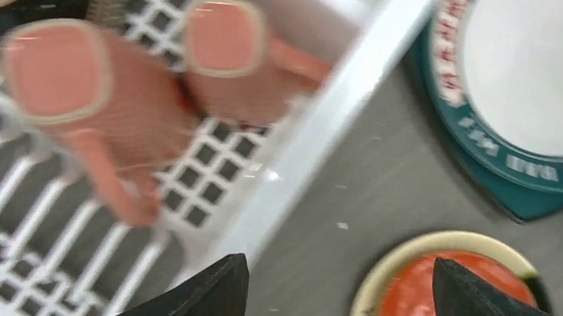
How distant is the pink glazed ceramic mug @ (94, 90) from the gripper fingertips?
15.3 centimetres
